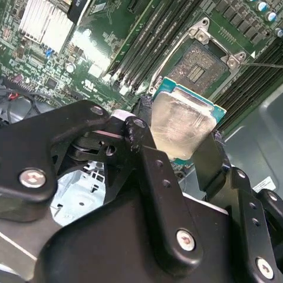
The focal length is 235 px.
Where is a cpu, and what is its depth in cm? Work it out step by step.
Location: (181, 121)
Opposite edges: (151, 107), (204, 137)
Span in the image = sqrt((204 - 151)^2 + (137 - 107)^2) = 61 px
True span: about 3.9 cm
Distance from the camera = focal length * true span / span in the image = 235 * 3.9 / 61 = 15.0 cm
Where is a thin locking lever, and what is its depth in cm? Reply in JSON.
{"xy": [269, 65], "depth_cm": 26.3}
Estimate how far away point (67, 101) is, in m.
0.29
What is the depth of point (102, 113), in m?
0.10
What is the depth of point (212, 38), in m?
0.24
